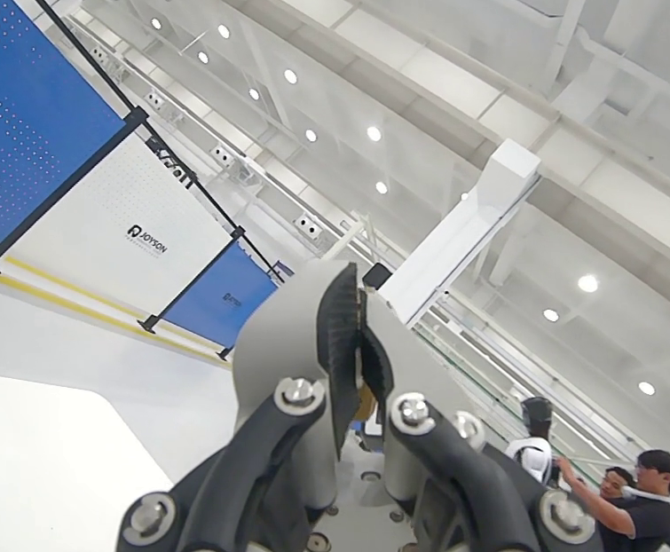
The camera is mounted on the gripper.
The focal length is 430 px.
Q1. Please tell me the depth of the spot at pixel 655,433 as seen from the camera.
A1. 6.20 m

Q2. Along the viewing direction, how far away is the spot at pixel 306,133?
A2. 7.91 m

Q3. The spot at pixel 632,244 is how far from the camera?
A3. 5.14 m

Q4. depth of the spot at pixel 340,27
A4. 6.37 m

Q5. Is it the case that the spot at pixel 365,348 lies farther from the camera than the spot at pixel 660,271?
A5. No

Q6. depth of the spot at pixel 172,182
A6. 2.91 m

